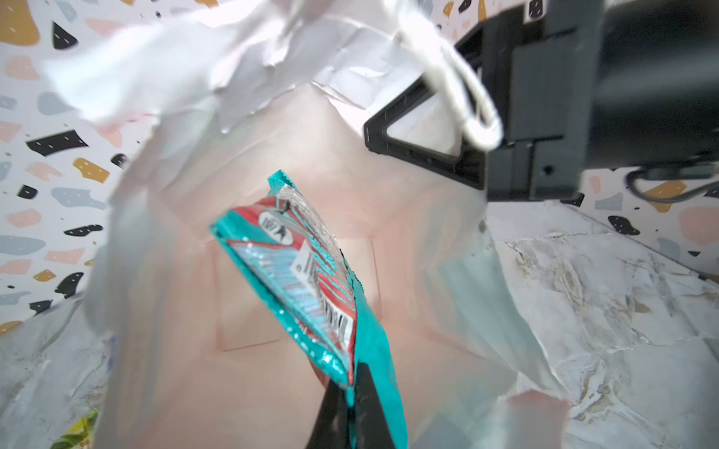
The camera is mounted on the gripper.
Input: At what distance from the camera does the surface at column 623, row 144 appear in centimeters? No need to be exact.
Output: Estimated at 9 centimeters.
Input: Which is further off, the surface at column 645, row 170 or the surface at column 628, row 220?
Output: the surface at column 628, row 220
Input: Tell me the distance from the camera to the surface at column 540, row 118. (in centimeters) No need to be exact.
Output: 8 centimeters, roughly.
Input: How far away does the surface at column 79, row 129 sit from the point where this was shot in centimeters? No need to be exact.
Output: It's roughly 35 centimeters from the lens.
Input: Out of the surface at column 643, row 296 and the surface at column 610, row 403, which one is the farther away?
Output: the surface at column 643, row 296
